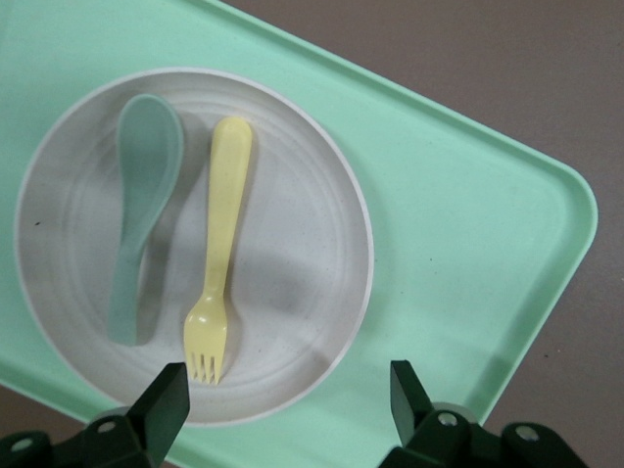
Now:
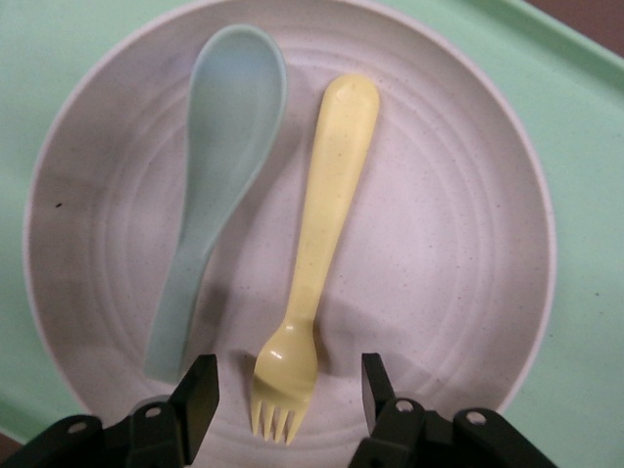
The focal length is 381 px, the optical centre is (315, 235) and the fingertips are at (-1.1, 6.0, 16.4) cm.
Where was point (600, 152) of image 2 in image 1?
[418, 155]
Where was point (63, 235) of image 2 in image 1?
[43, 245]
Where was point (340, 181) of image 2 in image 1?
[229, 192]
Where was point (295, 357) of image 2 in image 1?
[213, 319]
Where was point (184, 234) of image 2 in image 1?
[125, 237]
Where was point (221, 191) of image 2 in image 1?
[149, 204]
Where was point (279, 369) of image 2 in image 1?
[203, 329]
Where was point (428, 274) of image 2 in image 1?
[304, 253]
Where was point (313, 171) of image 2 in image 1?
[211, 186]
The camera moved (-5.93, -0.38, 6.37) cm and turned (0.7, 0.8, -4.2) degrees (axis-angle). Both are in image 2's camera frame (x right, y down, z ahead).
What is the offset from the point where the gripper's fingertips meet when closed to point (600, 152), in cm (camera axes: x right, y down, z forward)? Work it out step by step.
Match in image 1: (418, 155)
Lens distortion: small
Without the rotation = (418, 155) rotated by (-0.7, -0.8, 4.2) degrees = (417, 168)
Parallax in x = 417 - 600 = -183 px
Pixels from centre = 417 - 315 = 102 px
Depth = (focal length · move right - pixels from centre · move ahead) / parallax = (381 · (-5.93) - 102 · 6.37) / (-183) = (-2259.33 - 649.74) / (-183) = -2909.07 / (-183) = 15.9 cm
Right of the camera ≈ 12.1 cm
Down from the camera ≈ -3.5 cm
From the fingertips = (right, down, depth) - fingertips = (12.1, -3.5, 15.9) - (-1.1, 6.0, 16.4) = (13.2, -9.5, -0.5) cm
Between the fingers? no
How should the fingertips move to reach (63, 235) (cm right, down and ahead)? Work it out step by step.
Match in image 1: (43, 245)
Lens distortion: small, but the parallax is too slight for a reliable depth
Depth ≈ 15.8 cm
Right of the camera = (x - centre x) · depth / focal length = (63 - 315) · 15.8 / 381 = -10.5 cm
Down from the camera = (y - centre y) · depth / focal length = (235 - 235) · 15.8 / 381 = 0.0 cm
From the fingertips = (right, down, depth) - fingertips = (-10.5, 0.0, 15.8) - (-1.1, 6.0, 16.4) = (-9.4, -6.0, -0.6) cm
Between the fingers? no
